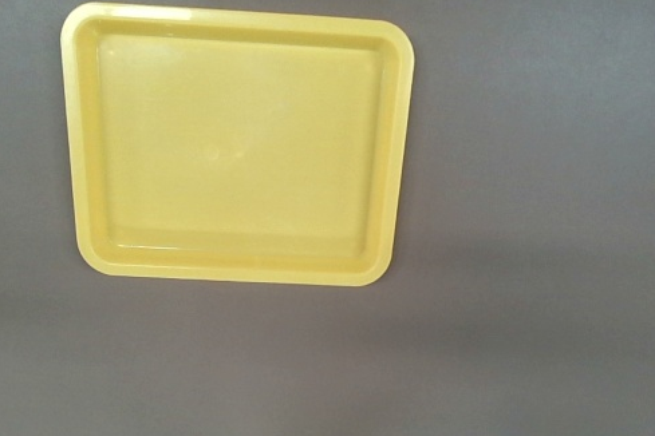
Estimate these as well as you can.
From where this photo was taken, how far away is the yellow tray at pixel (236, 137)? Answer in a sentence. The camera is separated from the yellow tray at pixel (236, 137) by 54.0 centimetres.
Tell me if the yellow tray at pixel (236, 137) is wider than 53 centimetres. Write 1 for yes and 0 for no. 0
